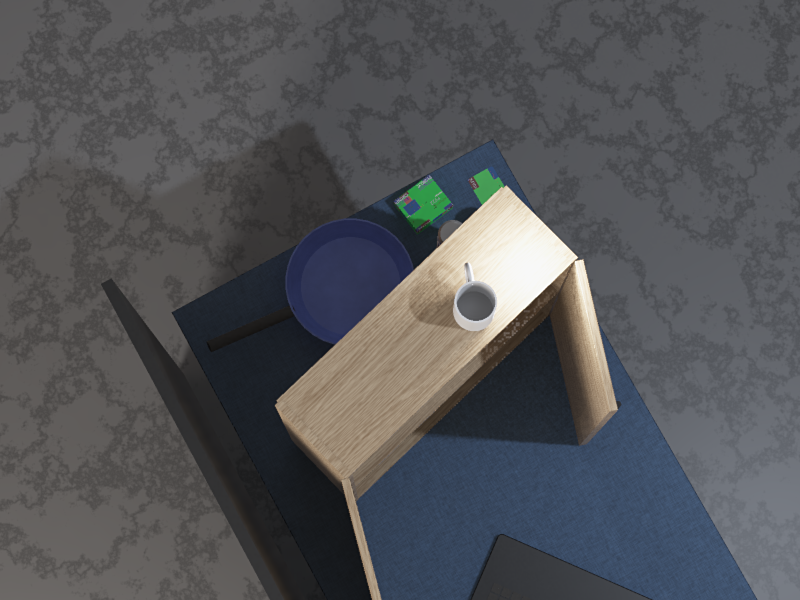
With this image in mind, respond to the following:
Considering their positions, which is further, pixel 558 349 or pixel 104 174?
pixel 104 174

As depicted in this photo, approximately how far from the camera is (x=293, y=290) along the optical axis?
3870 millimetres

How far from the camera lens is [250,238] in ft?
15.336

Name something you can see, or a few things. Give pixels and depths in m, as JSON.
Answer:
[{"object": "box", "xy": [423, 204], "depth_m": 3.896}]

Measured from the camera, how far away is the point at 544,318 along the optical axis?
12.715 feet

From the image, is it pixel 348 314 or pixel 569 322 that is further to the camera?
pixel 348 314

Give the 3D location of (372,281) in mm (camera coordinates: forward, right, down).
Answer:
(3896, -51, -34)

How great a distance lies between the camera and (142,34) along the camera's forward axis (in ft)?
15.593

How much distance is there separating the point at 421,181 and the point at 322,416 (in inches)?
29.28

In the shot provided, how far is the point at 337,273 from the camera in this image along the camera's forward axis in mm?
3898

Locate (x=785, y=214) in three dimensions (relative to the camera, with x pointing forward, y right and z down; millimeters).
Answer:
(4686, 864, -192)

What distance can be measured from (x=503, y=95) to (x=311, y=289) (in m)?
1.028

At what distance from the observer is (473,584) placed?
3.807m

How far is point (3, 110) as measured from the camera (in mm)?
4722

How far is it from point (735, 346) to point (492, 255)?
1.432 meters

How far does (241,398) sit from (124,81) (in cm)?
115.2

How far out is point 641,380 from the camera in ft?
15.167

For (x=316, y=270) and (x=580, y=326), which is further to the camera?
(x=316, y=270)
